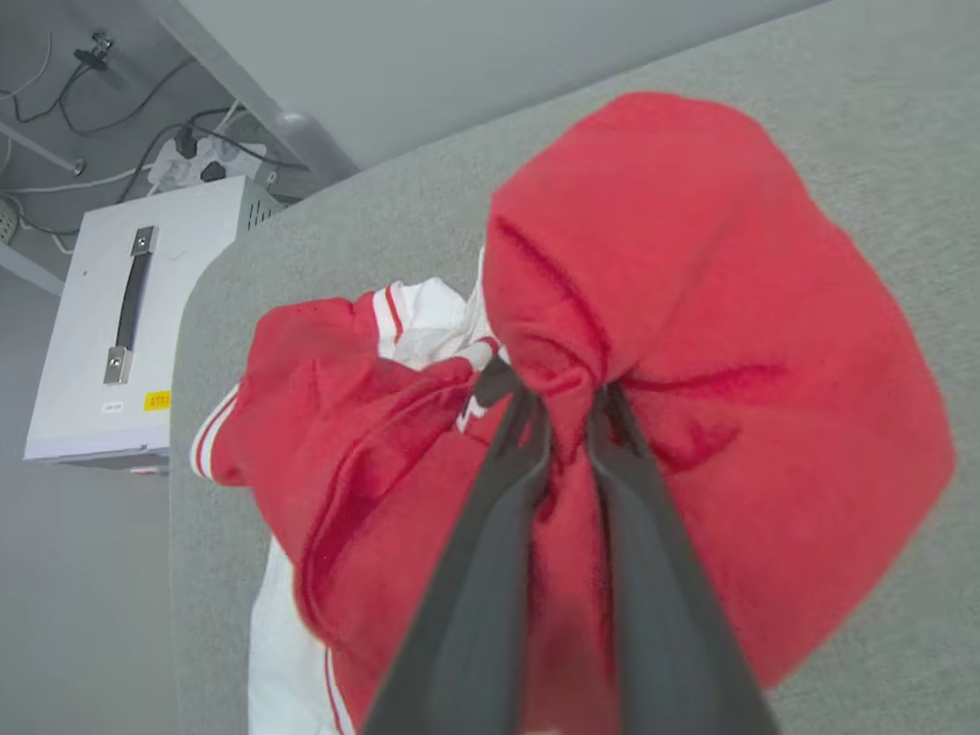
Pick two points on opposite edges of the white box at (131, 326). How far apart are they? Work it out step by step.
True size ~ 35.2 cm
Edges: (70, 463), (194, 186)
Size in the image = sqrt((194 - 70)**2 + (463 - 186)**2) = 303 px
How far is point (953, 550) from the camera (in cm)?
18.7
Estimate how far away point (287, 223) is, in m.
0.334
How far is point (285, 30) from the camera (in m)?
0.428
